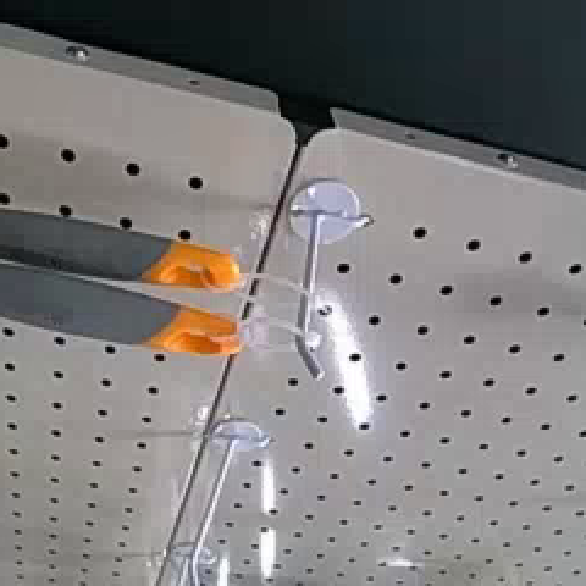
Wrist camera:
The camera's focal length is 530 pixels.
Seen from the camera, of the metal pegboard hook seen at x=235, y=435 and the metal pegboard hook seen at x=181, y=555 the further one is the metal pegboard hook seen at x=181, y=555.
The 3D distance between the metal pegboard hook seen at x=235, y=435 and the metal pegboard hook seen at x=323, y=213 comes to 0.175 m.
